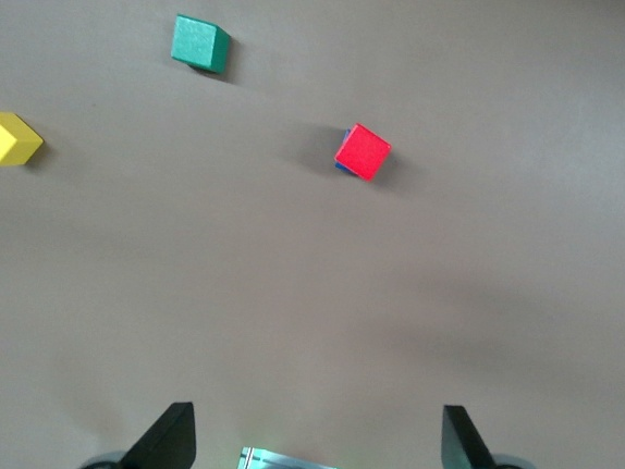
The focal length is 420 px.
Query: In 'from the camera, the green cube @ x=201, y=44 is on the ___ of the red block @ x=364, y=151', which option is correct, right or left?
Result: Left.
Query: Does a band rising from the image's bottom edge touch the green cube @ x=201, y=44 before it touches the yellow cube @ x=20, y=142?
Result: No.
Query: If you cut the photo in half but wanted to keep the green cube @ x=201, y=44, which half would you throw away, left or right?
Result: Right.
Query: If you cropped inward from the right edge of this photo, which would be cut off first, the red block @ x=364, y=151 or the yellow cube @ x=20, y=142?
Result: The red block.
